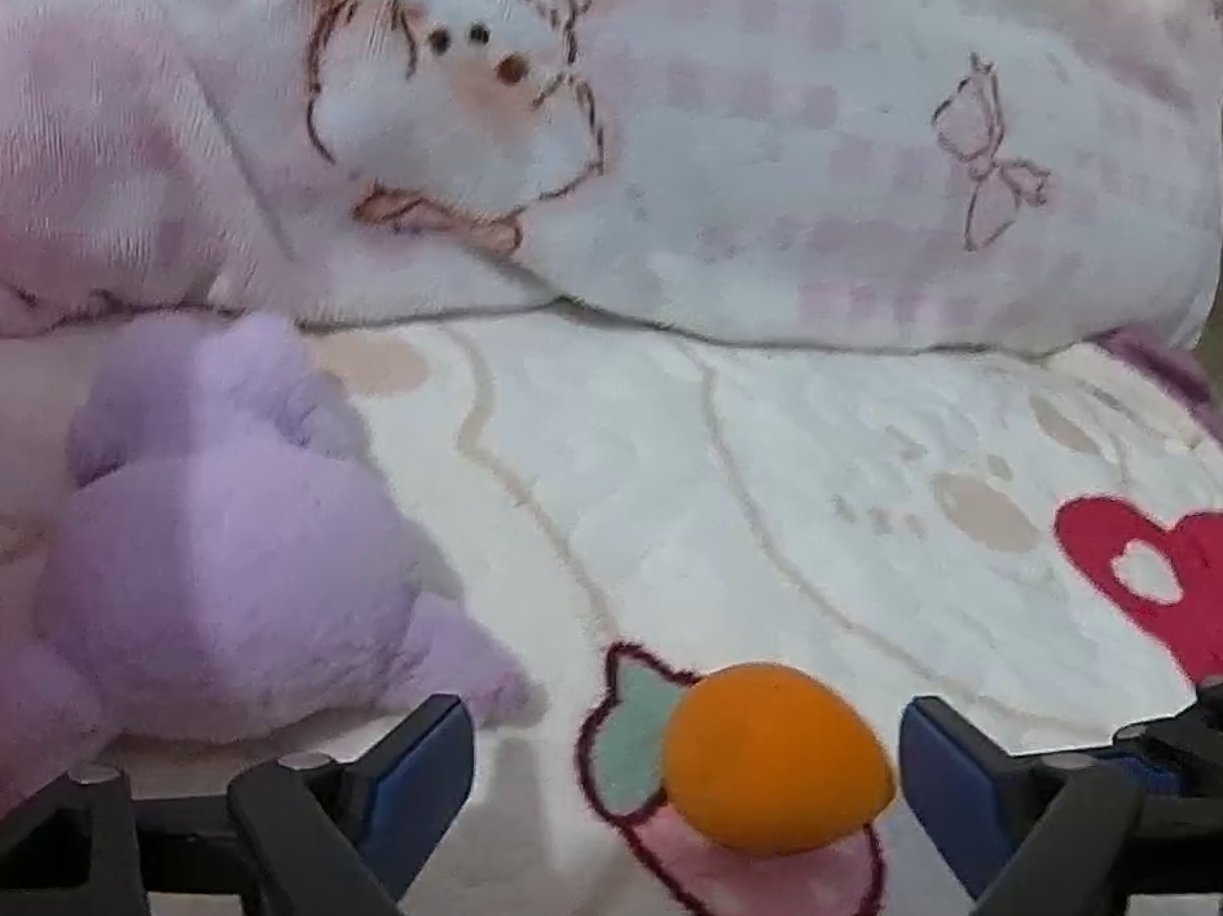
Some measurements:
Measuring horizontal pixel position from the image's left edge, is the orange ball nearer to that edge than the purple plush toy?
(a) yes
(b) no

b

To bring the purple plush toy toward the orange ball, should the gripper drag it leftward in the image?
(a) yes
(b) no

b

